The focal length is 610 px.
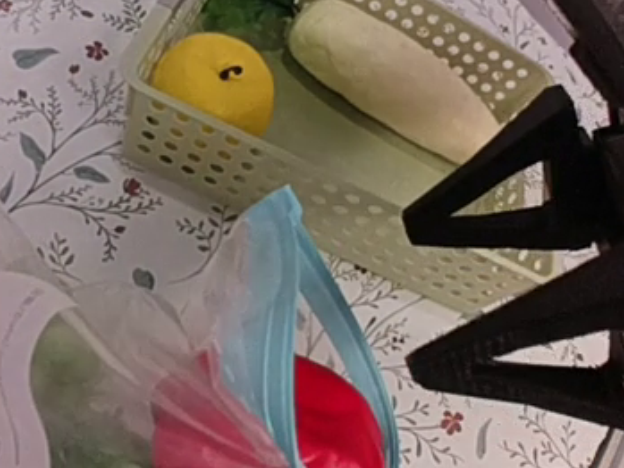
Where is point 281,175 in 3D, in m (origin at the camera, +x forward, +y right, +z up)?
(0.334, -0.017, 0.032)

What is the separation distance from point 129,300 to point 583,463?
0.351 m

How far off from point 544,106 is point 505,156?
24 mm

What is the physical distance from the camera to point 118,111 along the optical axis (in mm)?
382

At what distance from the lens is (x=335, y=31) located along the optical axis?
41.7 cm

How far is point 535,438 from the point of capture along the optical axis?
0.408 m

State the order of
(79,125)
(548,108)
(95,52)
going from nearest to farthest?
(548,108)
(79,125)
(95,52)

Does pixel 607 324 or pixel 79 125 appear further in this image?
pixel 79 125

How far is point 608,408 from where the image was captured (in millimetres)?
158

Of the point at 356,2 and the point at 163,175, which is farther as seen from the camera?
the point at 356,2

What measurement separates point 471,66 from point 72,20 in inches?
12.33

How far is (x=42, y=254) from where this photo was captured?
322 millimetres

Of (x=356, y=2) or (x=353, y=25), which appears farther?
(x=356, y=2)

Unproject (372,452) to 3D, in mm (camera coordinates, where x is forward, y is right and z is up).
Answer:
(203, 21, -76)

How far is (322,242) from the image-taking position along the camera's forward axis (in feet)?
1.274

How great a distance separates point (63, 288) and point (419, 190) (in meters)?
0.266

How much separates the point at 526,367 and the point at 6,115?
1.082 feet

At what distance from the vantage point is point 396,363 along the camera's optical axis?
1.275ft

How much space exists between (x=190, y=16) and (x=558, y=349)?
37.5cm

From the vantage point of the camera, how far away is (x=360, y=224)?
0.356 metres

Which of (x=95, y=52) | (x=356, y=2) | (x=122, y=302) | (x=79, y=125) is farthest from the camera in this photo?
(x=356, y=2)

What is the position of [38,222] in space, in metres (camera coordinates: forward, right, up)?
(0.329, -0.158, 0.005)

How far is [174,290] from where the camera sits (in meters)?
0.347
